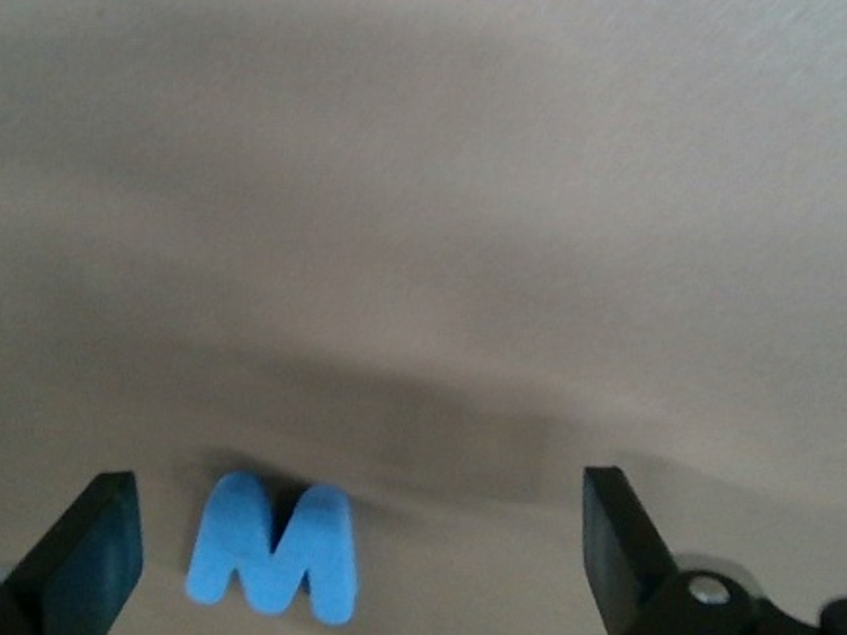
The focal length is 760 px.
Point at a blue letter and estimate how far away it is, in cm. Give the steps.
Position in the image: (316, 554)
Opposite edges: (200, 533), (355, 559)
Size in the image = sqrt((355 - 200)**2 + (559 - 533)**2) = 157 px
Real size ~ 3.4 cm
Depth = focal length * real size / size in the image = 760 * 3.4 / 157 = 16.5 cm
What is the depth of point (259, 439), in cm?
16.8
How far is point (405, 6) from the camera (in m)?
0.140
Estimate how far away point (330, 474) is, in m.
0.169
